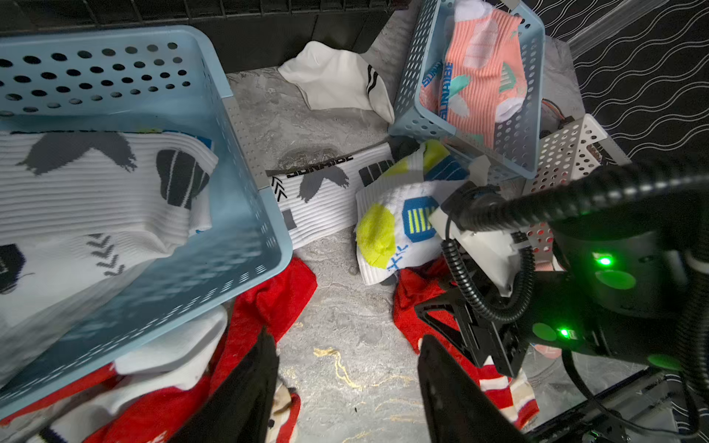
From this vantage point, how far off is pixel (253, 158)? Tell me briefly.
Estimated at 20.7 cm.
Camera distance of pixel (297, 67)? Answer in a sentence.
It's roughly 30.8 cm from the lens.
farther from camera: pixel (257, 174) than pixel (147, 109)? Answer yes or no.
no
Is pixel (90, 51) farther from the camera than pixel (531, 370), or is it the other way around? Tell me briefly.
Pixel (531, 370).
